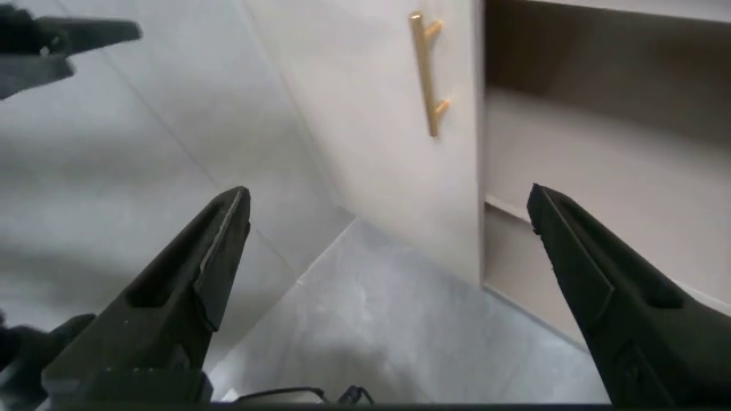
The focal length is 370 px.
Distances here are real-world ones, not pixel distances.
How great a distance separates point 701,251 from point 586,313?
0.47m

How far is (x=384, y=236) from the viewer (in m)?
1.01

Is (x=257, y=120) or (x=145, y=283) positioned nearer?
(x=145, y=283)

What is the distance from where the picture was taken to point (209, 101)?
63.1 centimetres

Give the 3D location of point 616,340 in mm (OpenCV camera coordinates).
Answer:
(53, 29, 78)

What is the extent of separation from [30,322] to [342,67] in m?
0.64

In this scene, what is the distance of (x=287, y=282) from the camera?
99.9 cm

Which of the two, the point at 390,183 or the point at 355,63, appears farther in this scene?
the point at 390,183

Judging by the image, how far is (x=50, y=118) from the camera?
1.607 ft

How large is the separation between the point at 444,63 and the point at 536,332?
0.63 metres

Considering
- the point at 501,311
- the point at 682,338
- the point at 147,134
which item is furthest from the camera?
the point at 501,311

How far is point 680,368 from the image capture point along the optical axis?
6.2 centimetres

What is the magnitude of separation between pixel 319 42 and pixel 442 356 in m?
0.67

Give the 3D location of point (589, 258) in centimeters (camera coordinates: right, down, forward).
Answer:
(5.4, 1.3, 8.9)

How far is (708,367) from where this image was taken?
6.0cm

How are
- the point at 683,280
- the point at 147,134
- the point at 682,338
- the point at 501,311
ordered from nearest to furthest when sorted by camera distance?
the point at 682,338, the point at 683,280, the point at 147,134, the point at 501,311

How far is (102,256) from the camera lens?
0.63 metres

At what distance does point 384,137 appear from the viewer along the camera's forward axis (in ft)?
1.91

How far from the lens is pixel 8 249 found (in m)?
0.53

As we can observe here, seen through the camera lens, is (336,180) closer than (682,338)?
No

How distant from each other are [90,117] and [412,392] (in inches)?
29.84

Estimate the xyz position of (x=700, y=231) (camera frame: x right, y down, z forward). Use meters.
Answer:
(0.399, 0.031, 0.439)

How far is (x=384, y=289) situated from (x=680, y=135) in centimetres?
64.9
